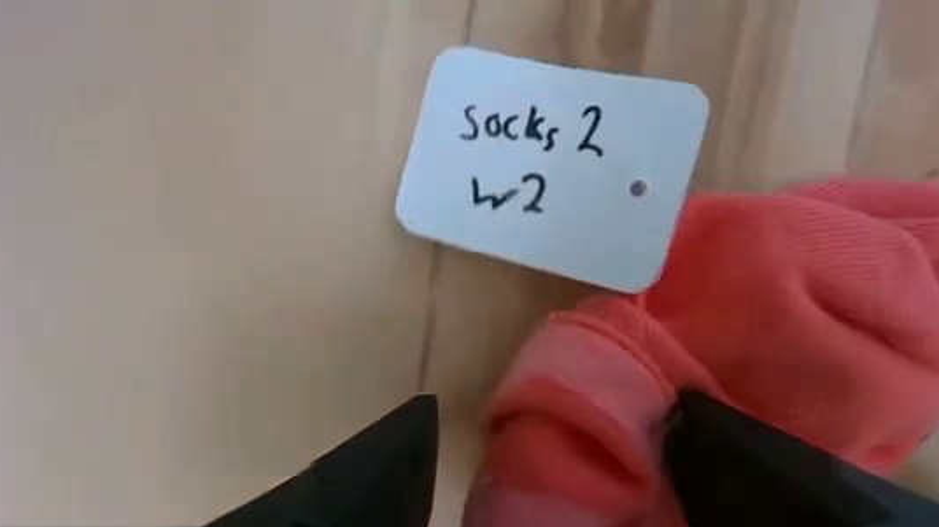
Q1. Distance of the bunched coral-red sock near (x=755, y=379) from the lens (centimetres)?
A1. 9.7 centimetres

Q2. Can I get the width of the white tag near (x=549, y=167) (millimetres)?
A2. 49 millimetres

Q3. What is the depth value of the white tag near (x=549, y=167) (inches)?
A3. 3.9 inches

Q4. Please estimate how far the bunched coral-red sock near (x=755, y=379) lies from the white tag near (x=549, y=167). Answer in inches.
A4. 2.0 inches

